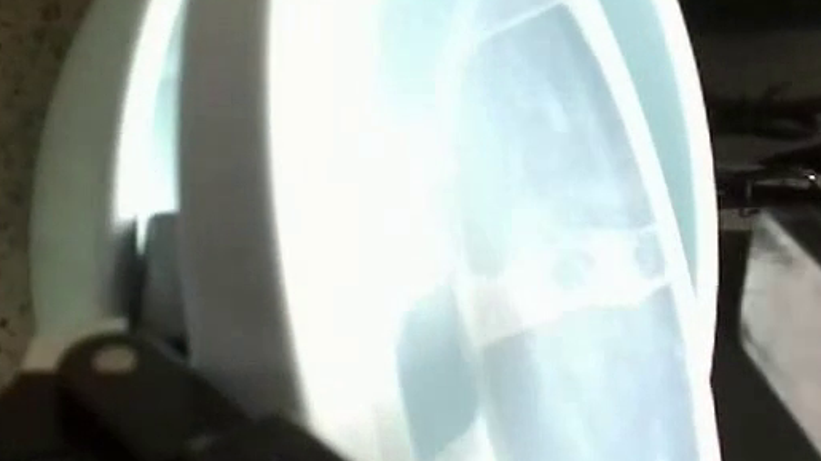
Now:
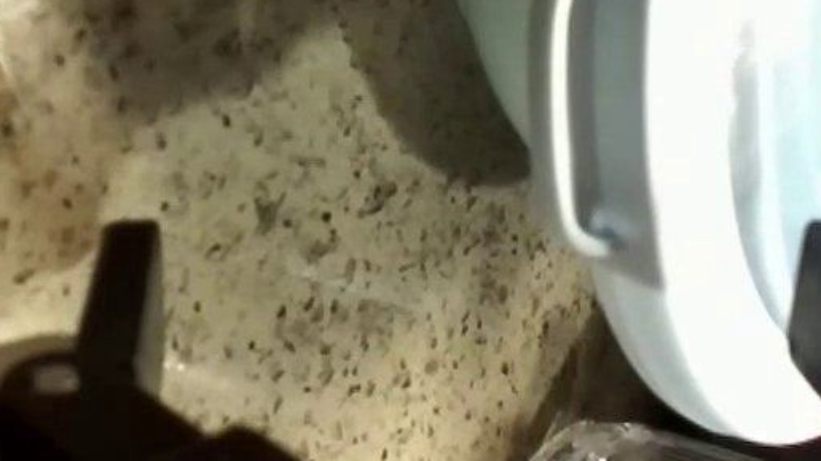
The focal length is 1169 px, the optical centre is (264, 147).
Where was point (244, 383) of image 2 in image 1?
out of view
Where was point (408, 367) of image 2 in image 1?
out of view
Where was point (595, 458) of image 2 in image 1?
out of view
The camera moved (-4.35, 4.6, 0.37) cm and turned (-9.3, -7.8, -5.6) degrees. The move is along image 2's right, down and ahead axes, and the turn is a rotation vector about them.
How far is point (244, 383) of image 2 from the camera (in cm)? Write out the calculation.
In image 1: out of view, so can't triangulate
Depth ≈ 21.2 cm
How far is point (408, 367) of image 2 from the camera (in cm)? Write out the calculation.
In image 1: out of view, so can't triangulate
Depth ≈ 26.0 cm
